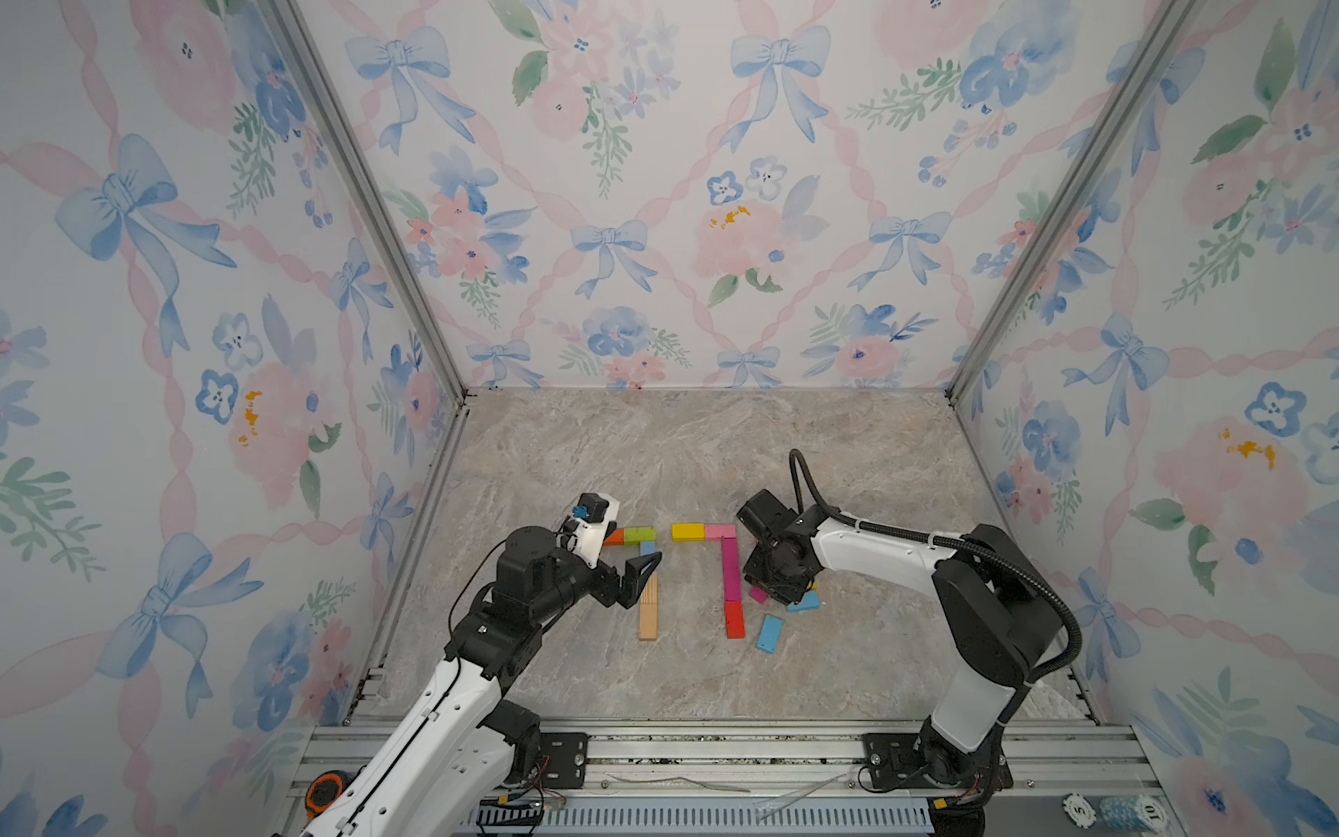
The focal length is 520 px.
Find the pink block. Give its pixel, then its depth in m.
(713, 532), 0.991 m
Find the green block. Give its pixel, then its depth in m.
(632, 536), 0.983 m
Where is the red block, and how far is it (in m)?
(736, 626), 0.886 m
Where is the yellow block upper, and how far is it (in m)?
(681, 532), 0.989 m
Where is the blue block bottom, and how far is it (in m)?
(768, 639), 0.866 m
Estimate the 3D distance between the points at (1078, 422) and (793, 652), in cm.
63.4
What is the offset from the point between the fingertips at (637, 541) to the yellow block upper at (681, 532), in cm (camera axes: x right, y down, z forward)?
6.5, 2.4, 22.3
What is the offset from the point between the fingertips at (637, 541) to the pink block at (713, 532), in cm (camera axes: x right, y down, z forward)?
12.7, 2.4, 22.5
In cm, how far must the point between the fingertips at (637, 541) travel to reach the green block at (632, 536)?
22.0
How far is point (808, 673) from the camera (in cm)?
84.3
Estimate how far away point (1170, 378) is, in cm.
73.4
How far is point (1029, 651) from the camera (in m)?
0.480
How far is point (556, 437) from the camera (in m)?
1.154
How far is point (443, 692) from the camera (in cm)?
51.0
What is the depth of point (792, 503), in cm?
104.6
